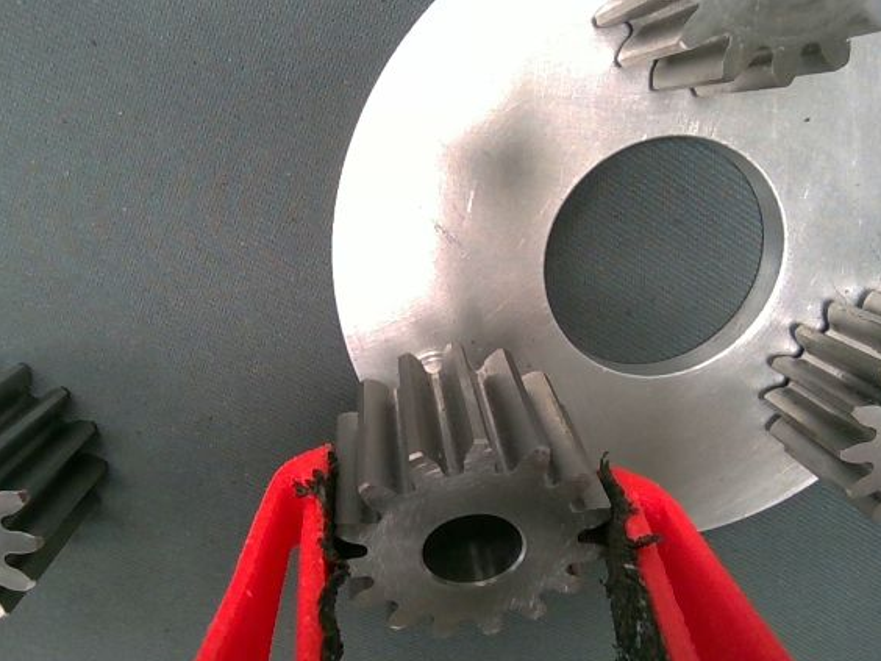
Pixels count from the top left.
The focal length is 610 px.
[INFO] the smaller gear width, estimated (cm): 4
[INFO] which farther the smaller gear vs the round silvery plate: round silvery plate
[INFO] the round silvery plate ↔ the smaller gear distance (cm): 6
